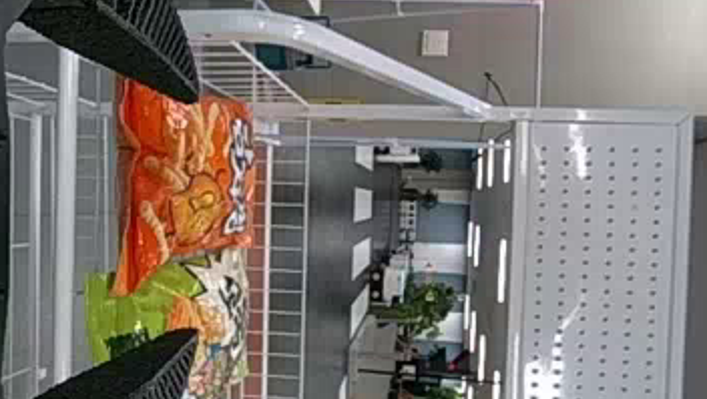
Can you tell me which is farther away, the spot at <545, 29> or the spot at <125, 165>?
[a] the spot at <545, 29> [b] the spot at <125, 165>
a
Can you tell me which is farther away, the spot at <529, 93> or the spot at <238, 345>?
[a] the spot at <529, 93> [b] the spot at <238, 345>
a
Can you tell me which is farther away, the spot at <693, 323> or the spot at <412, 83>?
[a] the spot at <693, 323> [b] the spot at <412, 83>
a
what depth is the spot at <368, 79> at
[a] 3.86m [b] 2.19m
b
